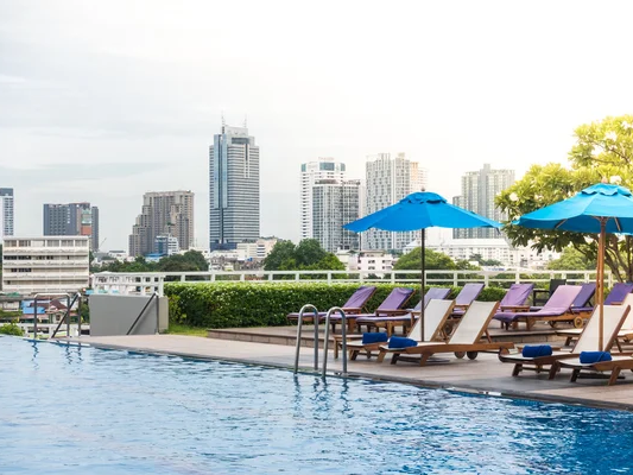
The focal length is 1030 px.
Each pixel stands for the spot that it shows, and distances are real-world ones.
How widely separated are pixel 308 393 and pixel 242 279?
13.3 meters

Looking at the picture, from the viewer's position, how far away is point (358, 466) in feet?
24.5

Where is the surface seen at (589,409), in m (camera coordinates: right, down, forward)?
(2.63, 1.65, 9.92)

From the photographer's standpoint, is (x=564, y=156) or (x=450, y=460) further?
(x=564, y=156)

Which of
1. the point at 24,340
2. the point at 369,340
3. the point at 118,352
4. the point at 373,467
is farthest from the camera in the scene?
the point at 24,340

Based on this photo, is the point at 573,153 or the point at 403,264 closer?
the point at 573,153

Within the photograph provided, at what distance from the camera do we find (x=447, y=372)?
503 inches

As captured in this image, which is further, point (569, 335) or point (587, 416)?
point (569, 335)

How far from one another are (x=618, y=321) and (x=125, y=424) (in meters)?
6.03

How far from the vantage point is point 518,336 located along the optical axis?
16.9m

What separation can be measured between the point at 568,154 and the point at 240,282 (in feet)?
29.1

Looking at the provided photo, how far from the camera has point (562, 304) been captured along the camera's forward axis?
18.3m

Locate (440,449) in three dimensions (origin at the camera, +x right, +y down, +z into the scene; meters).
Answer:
(0.97, 1.66, 8.09)

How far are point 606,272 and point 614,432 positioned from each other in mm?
17629

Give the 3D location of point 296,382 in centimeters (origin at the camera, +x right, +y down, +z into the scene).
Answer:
(-24, 171, 1214)

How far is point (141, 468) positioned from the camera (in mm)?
7380

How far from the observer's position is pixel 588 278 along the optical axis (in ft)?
83.0

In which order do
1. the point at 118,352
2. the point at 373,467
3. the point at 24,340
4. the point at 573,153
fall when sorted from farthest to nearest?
the point at 573,153 → the point at 24,340 → the point at 118,352 → the point at 373,467

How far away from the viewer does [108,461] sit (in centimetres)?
768

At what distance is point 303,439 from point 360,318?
9.25 m

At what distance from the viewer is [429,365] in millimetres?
13747

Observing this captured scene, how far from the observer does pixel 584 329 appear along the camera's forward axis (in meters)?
12.6

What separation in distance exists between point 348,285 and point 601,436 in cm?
1414
